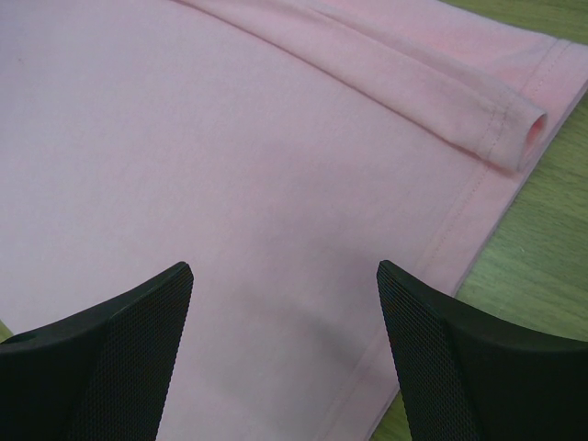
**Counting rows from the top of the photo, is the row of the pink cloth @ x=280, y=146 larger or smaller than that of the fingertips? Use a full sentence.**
The row number is smaller for the pink cloth @ x=280, y=146.

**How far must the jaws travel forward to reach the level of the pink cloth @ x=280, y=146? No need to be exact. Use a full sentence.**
The forward distance from the fingertips along the gripper's axis to the pink cloth @ x=280, y=146 is 10 centimeters.

